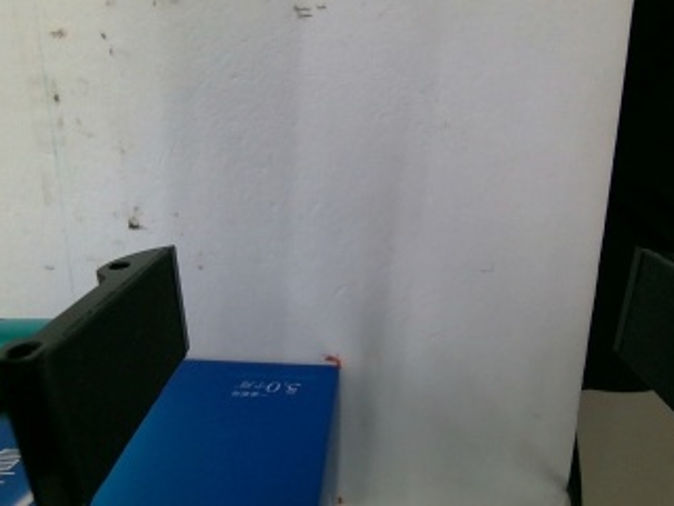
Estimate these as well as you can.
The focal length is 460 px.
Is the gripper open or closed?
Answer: The gripper is open, with its two fingers spread wide apart.
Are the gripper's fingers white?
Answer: No, the gripper's fingers are black.
Need the closer of the point at (182, 55) and the point at (504, 462) to the camera. Format: JSON
Answer: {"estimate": "point at (182, 55)"}
How far is the point at (552, 173) from me, looking through this camera, in mm? Format: JSON
Answer: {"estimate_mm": 237}
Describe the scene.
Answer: Two black gripper fingers reach in from the left and right over a pale, scuffed white surface. A blue box-like or book-like object with small white printing lies at the lower left, with another blue item and something teal at the left edge. The right side shows a dark area with a beige patch below it.
In this picture, how far from the camera is the point at (123, 144), in mm? Format: JSON
Answer: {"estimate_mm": 250}
Depth-wise, the point at (335, 159) or the blue box at (230, 433): which comes first? Format: JSON
Answer: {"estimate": "blue box"}
